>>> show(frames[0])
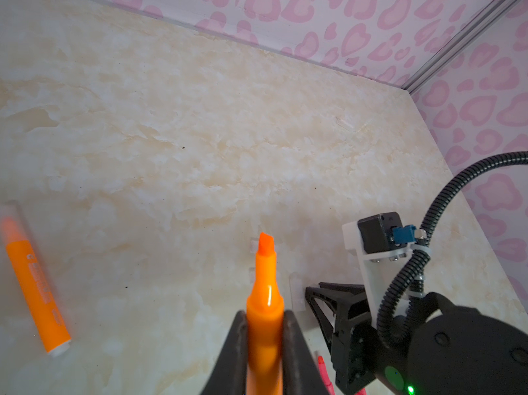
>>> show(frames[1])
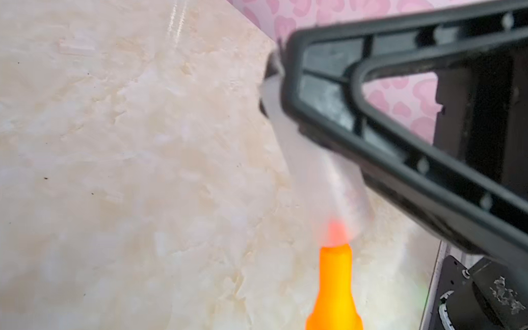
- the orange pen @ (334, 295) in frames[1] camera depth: 3 inches
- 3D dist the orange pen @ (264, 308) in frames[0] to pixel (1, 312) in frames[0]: 10 inches
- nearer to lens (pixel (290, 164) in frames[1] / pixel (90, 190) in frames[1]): Pixel (290, 164) in frames[1]
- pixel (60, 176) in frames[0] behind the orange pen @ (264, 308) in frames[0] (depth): 6 inches
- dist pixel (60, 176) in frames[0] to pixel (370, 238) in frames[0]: 13 inches
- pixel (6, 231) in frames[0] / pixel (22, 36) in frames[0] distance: 10 inches
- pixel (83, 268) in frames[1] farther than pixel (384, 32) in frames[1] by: 10 inches
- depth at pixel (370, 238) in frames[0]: 8 inches
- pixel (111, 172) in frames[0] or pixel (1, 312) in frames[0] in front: Pixel (1, 312) in frames[0]
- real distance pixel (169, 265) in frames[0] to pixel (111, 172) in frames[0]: 5 inches
